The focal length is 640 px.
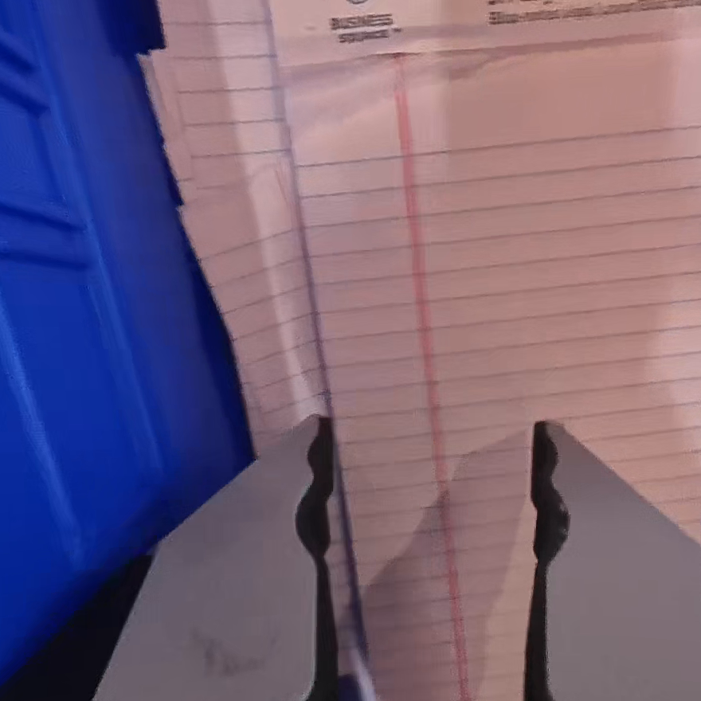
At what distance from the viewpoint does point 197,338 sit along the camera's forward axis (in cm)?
15.7

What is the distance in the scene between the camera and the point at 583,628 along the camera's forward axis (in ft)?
0.24

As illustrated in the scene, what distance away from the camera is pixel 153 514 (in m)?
0.12

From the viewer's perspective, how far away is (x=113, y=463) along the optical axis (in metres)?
0.11

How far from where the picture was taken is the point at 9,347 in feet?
0.31

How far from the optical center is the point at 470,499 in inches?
6.47

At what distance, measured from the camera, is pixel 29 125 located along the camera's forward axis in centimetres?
11.4
